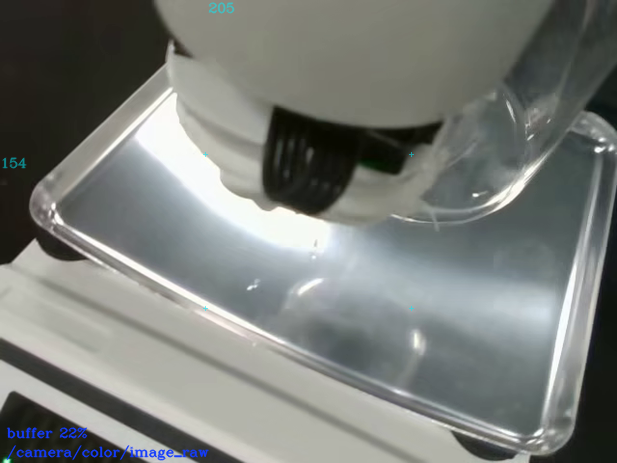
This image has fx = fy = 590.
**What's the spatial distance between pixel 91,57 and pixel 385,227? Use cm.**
15.8 cm

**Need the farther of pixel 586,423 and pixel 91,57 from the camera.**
pixel 91,57

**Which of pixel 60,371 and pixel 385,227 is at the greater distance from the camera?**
pixel 385,227

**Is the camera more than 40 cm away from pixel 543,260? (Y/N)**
N

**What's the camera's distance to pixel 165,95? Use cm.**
23.9 cm

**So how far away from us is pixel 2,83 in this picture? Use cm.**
25.2 cm

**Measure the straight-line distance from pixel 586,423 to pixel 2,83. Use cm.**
25.9 cm

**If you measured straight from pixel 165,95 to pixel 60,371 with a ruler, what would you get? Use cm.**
11.5 cm

